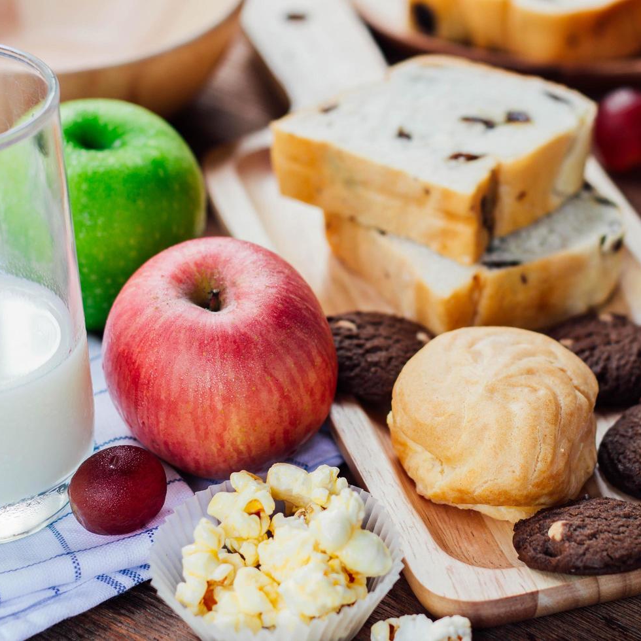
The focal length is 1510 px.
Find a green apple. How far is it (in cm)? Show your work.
Pixel: (125, 194)
Opposite edges: (99, 329), (129, 104)
Size in pixels = √((129 - 99)² + (329 - 104)²) = 227 px
True size ≈ 8.0 cm
Depth = focal length · true size / size in pixels = 1510 · 8.0 / 227 = 53.2 cm
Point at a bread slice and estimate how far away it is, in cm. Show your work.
Pixel: (439, 154)
Opposite edges: (275, 159), (589, 145)
Size in pixels = √((589 - 275)² + (159 - 145)²) = 314 px
True size ≈ 11.9 cm
Depth = focal length · true size / size in pixels = 1510 · 11.9 / 314 = 57.2 cm
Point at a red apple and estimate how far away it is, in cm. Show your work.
Pixel: (220, 356)
Opposite edges: (154, 257), (283, 454)
Size in pixels = √((283 - 154)² + (454 - 257)²) = 235 px
True size ≈ 7.5 cm
Depth = focal length · true size / size in pixels = 1510 · 7.5 / 235 = 48.2 cm
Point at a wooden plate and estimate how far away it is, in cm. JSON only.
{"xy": [483, 544], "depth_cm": 46.9}
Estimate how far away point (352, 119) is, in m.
0.578
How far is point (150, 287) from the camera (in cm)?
48.2
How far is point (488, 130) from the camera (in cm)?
57.1
